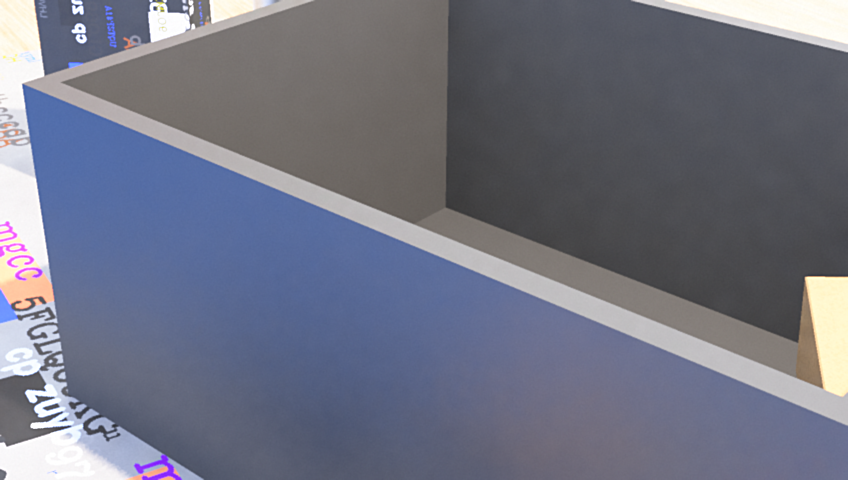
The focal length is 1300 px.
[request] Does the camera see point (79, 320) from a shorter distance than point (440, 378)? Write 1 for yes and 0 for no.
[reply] 0
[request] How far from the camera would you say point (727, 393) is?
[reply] about 38.3 cm
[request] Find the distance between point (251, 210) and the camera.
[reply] about 50.5 cm
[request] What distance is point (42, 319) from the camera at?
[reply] about 73.0 cm
